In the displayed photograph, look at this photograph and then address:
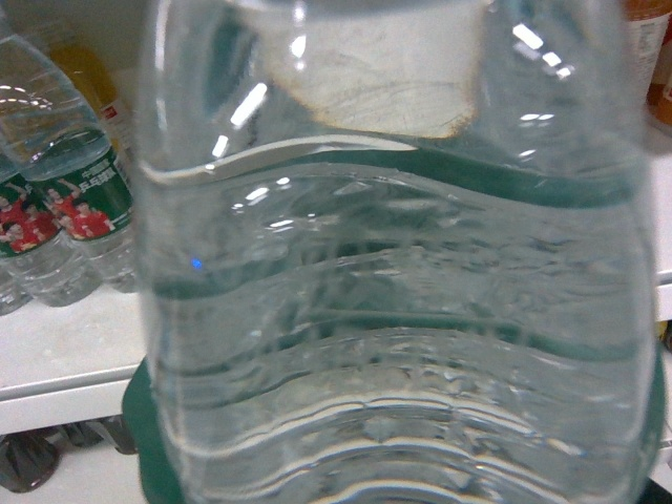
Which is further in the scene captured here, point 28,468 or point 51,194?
point 28,468

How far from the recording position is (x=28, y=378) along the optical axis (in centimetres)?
31.0

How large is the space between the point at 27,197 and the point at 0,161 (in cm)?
3.0

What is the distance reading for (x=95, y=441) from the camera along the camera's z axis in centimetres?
59.3

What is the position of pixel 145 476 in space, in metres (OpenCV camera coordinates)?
(-0.038, 0.041, 0.080)

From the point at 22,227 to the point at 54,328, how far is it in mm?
88

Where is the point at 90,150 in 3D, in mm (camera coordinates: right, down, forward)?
(-178, -78, 294)

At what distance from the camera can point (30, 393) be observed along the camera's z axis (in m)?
0.304

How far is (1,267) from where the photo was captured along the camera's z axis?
0.353 meters

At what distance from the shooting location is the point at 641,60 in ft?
1.213

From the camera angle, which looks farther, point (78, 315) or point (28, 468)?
point (28, 468)

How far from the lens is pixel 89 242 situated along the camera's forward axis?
0.321 meters

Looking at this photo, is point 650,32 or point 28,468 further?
point 28,468

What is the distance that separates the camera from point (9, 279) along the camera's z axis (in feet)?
1.185

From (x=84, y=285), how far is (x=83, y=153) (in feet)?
0.434

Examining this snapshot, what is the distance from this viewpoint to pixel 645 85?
1.289 feet

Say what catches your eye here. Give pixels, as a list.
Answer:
- water bottle [399,314]
